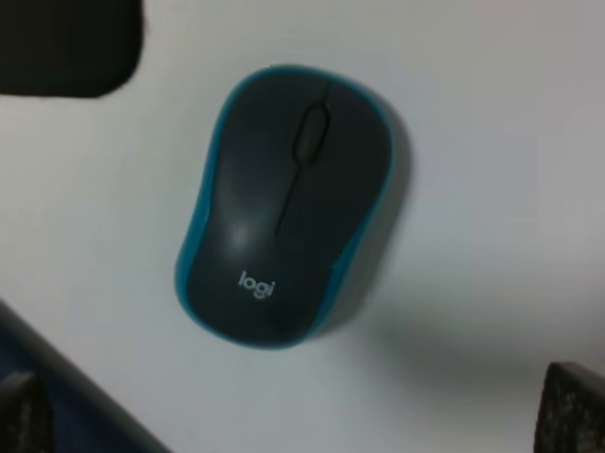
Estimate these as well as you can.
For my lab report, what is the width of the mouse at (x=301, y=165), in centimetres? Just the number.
5.3

